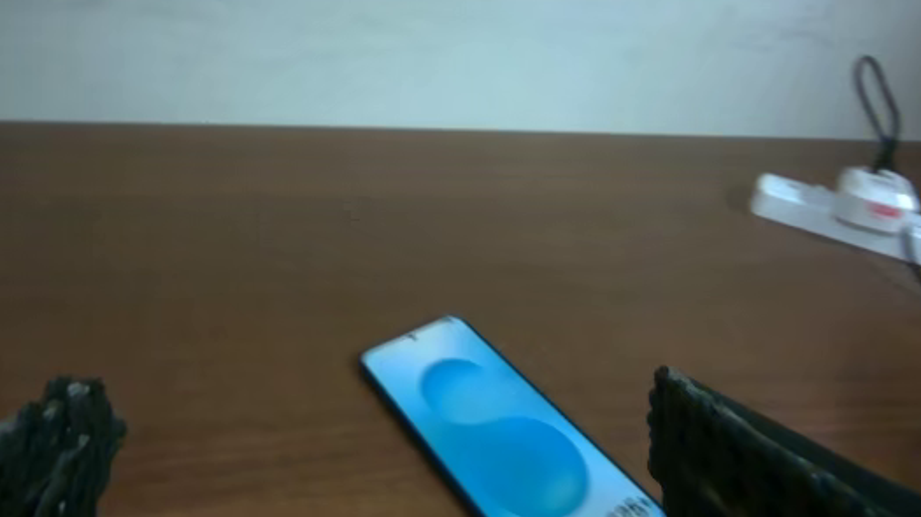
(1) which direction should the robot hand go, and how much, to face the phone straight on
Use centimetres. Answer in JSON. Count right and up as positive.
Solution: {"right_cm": 6.9, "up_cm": -16.3}
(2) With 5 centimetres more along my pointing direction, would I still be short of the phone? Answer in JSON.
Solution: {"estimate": true}
